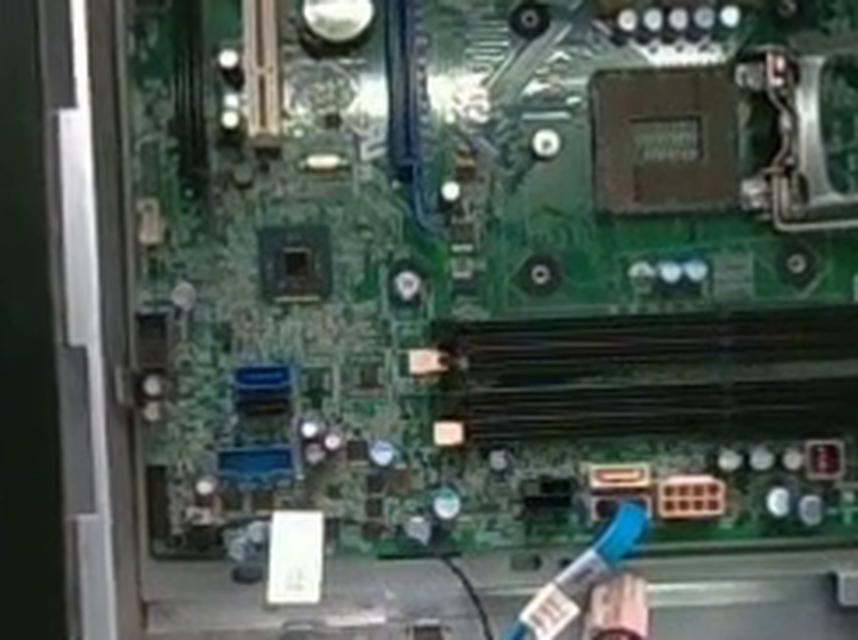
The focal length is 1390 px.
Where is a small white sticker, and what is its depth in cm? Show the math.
Pixel: (292, 529)
Opposite edges: (295, 512), (295, 603)
Apparent size = 603 − 512 = 91 px
Physical size ≈ 2.4 cm
Distance = focal length × physical size ÷ apparent size = 1390 × 2.4 ÷ 91 = 36.7 cm
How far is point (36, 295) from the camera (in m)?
0.252
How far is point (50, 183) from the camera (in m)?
0.252
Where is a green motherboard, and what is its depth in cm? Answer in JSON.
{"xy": [474, 295], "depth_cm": 40.6}
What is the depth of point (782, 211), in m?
0.400
